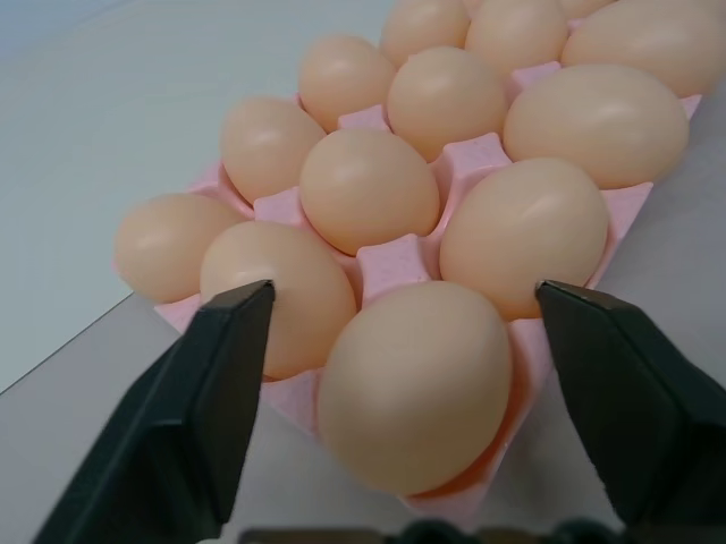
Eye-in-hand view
- the spot at [393, 459]/the spot at [271, 324] farther from lens: The spot at [271, 324]
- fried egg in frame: False
- camera depth of the spot at [676, 377]: 2.5 inches
- distance from the pale orange-tan egg seen at [416, 384] to the spot at [596, 243]: 2.3 inches
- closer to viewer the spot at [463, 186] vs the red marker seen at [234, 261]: No red marker in this image
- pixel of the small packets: Not found
